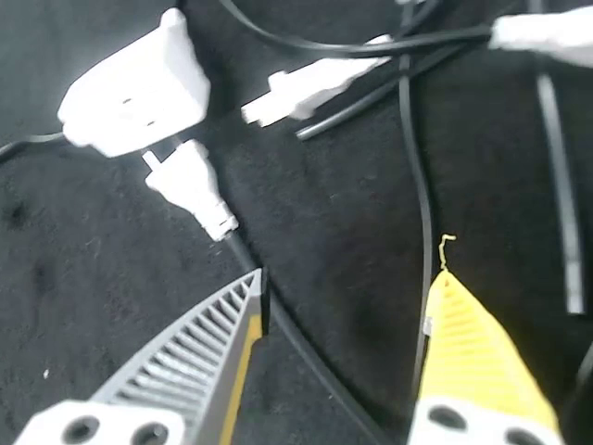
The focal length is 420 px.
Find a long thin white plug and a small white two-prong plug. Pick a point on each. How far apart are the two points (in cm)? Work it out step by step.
Long thin white plug: at (310, 83), depth ≈ 14.7 cm
Small white two-prong plug: at (190, 185), depth ≈ 16.6 cm
Difference across the image ≈ 5.8 cm
Depth difference = 16.6 − 14.7 = 1.9 cm
Total distance = √(difference across the image² + depth difference²) = √(5.8² + 1.9²) = 6.1 cm
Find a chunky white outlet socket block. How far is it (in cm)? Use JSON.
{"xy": [134, 88], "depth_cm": 15.4}
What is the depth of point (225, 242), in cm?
16.6
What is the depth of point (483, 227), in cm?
13.6
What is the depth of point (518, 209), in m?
0.133
